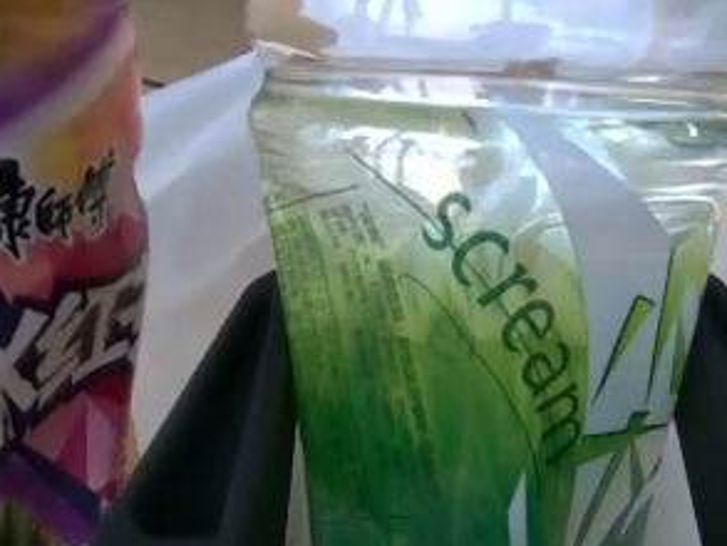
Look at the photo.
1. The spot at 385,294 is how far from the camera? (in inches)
Relative to the camera, the spot at 385,294 sits at a depth of 3.6 in.
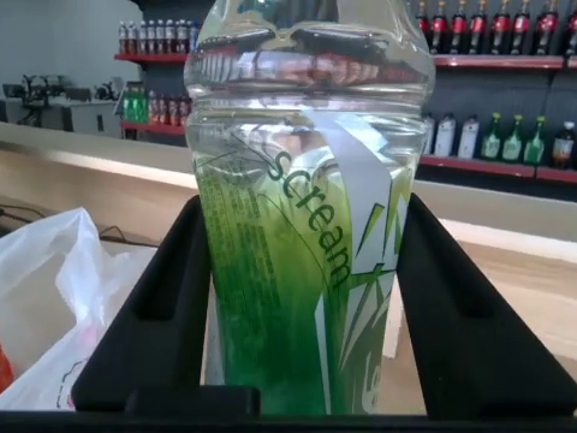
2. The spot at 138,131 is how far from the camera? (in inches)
Relative to the camera, the spot at 138,131 sits at a depth of 99.5 in.
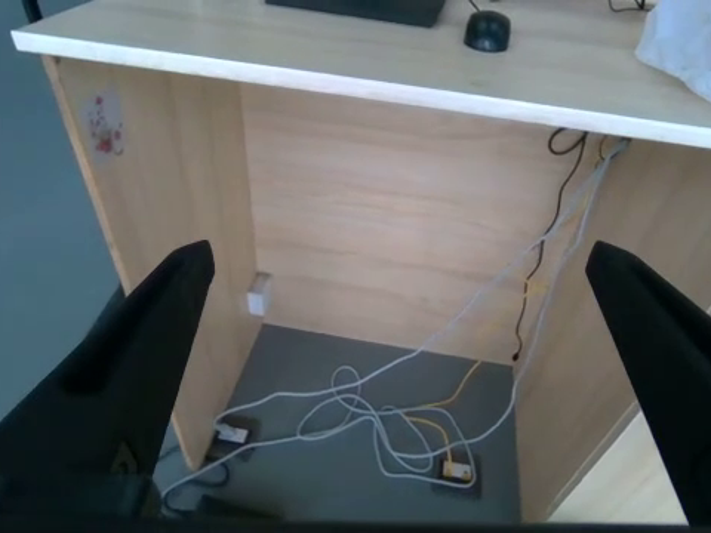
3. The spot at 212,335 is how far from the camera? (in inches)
Relative to the camera, the spot at 212,335 sits at a depth of 43.2 in.
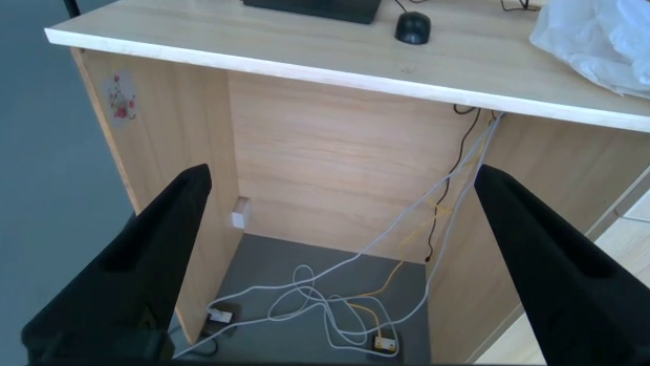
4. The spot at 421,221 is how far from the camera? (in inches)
Relative to the camera, the spot at 421,221 sits at a depth of 47.1 in.
